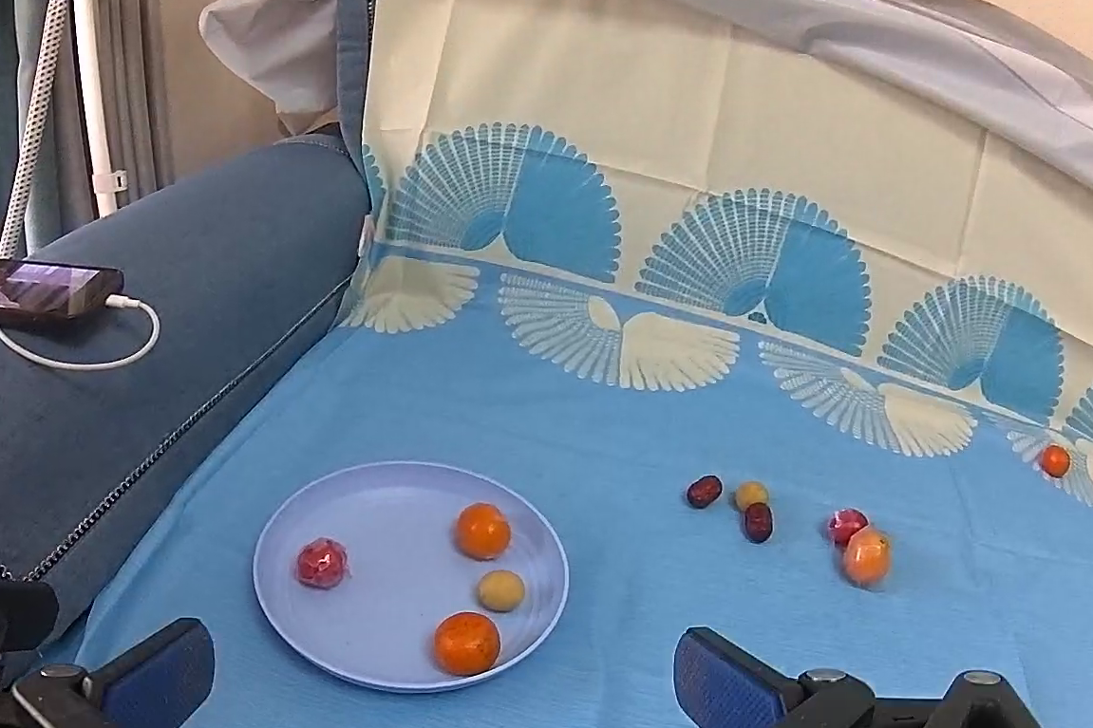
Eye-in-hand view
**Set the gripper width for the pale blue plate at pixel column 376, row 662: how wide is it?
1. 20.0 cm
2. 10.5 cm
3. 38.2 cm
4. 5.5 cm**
1. 20.0 cm

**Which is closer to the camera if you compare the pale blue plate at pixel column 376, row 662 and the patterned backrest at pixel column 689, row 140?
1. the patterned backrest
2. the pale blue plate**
2. the pale blue plate

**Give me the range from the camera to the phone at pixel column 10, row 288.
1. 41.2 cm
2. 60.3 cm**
1. 41.2 cm

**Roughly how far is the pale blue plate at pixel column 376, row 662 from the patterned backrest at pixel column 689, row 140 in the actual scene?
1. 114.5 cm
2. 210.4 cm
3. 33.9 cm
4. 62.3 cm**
4. 62.3 cm

